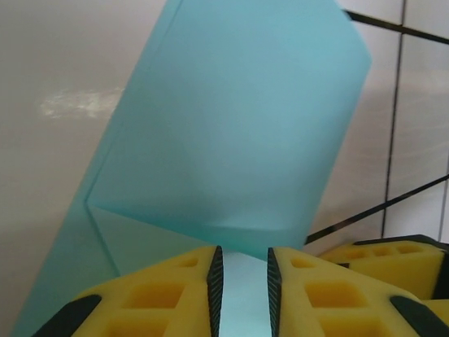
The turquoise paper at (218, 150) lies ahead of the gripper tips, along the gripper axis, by 1 inch.
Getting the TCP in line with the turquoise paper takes 0 inches left and 1 inch up.
